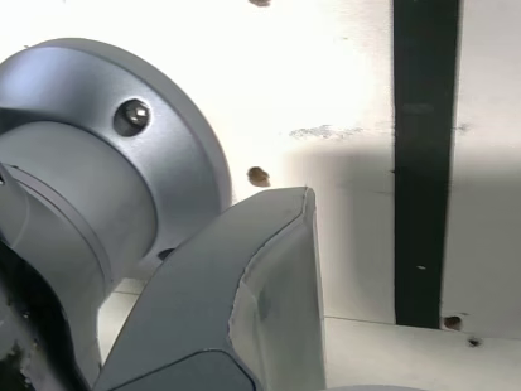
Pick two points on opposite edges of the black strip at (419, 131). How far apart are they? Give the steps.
Physical span ≈ 1.9 cm
Edges: (394, 131), (453, 131)
Span in pixels = 453 - 394 = 59 px
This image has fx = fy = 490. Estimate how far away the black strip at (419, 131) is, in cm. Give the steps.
Distance from the camera = focal length · physical span / span in pixels = 490 · 1.9 / 59 = 15.8 cm
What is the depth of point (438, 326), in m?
0.216
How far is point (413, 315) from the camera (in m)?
0.216
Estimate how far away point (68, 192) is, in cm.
15.1
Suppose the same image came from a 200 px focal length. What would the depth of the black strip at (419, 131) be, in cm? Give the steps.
Distance from the camera = focal length · physical span / span in pixels = 200 · 1.9 / 59 = 6.4 cm
